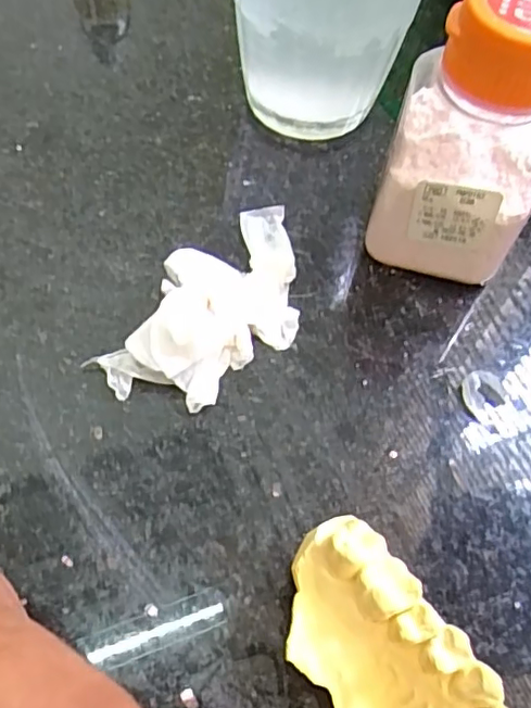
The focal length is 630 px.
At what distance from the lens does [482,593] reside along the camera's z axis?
0.479ft

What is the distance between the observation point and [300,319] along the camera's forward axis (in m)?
0.182

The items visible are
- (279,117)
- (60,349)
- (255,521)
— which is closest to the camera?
(255,521)

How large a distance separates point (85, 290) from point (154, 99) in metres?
0.088

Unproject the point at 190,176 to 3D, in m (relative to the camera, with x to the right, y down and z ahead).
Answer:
(-0.025, -0.059, 0.213)

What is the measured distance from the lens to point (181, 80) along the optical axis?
238 mm

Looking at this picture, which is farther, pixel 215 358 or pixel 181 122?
pixel 181 122

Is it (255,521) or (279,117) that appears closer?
(255,521)

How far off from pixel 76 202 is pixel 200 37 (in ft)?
0.313

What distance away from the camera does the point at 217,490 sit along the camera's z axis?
0.156m

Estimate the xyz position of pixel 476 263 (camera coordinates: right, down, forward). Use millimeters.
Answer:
(61, -26, 185)

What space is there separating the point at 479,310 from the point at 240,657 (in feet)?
0.393

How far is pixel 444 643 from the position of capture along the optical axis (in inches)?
4.55

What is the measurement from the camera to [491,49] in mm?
144

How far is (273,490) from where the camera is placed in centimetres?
15.6

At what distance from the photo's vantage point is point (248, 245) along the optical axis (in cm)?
19.8

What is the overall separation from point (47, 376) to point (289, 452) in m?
0.069

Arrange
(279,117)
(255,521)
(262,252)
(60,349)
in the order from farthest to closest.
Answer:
(279,117) → (262,252) → (60,349) → (255,521)

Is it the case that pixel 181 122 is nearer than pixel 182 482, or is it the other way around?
pixel 182 482

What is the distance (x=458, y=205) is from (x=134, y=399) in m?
0.100

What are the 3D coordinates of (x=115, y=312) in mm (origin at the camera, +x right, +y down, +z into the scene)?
(-43, -12, 182)

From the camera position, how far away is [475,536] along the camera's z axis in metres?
0.154

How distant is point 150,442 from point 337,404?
0.051 metres
